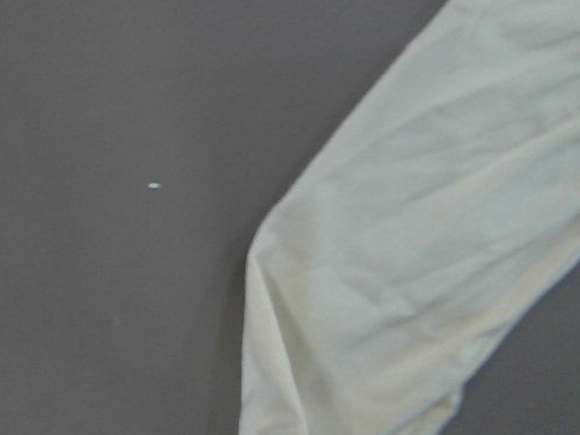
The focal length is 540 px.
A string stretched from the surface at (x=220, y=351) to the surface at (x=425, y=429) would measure 8 centimeters.
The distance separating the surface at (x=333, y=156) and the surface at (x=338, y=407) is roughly 9 centimeters.
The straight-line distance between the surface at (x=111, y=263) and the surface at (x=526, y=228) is 16 centimeters.
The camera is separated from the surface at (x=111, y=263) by 17 centimeters.
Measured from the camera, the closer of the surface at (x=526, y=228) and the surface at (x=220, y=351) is the surface at (x=220, y=351).
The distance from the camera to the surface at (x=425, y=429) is 20 centimeters.
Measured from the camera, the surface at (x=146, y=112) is 17 centimeters away.
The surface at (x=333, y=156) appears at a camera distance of 19 centimeters.
